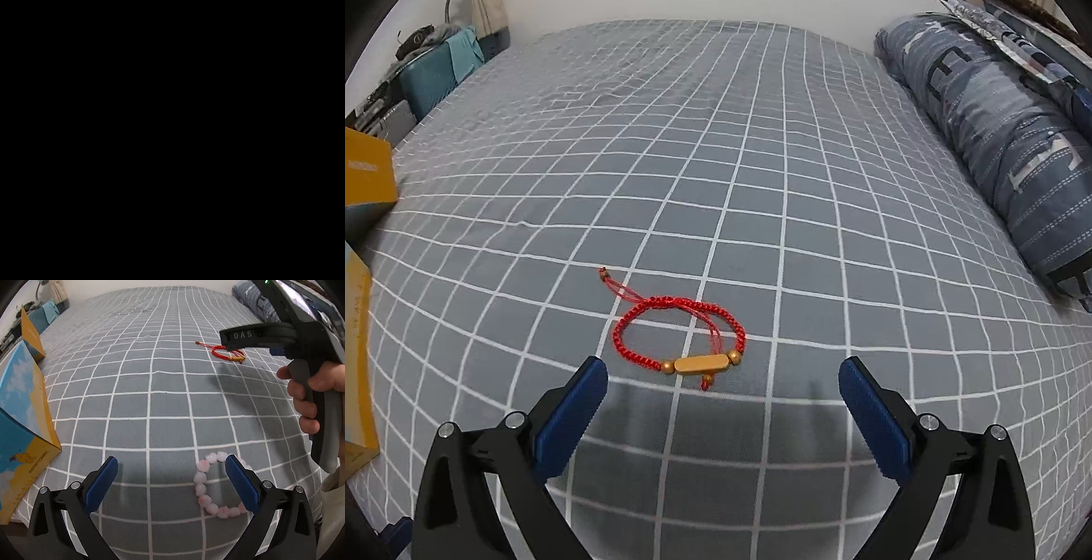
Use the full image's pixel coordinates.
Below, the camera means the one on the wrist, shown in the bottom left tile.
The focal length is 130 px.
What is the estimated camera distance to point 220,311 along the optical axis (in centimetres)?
47.3

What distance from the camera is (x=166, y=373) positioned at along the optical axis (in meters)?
0.188

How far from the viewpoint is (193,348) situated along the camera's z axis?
231mm

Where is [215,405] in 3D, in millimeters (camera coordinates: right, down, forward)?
(55, -19, 165)

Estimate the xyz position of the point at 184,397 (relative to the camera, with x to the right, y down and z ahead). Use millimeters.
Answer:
(15, -29, 169)

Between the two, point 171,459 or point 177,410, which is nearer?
point 171,459

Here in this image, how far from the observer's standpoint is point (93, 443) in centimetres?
13.3

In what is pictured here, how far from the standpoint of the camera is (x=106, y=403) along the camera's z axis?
0.524ft

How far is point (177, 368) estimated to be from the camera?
0.195m

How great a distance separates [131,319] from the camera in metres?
0.346

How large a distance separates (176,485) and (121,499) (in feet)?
0.183

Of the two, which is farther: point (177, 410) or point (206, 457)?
point (177, 410)

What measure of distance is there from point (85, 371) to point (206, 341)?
25.4 centimetres

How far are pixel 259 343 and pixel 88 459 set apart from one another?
8.53 inches

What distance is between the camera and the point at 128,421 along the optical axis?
14.8 centimetres

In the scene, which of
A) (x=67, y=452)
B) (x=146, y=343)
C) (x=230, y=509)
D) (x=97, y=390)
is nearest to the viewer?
(x=230, y=509)

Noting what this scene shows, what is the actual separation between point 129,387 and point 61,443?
0.407 ft
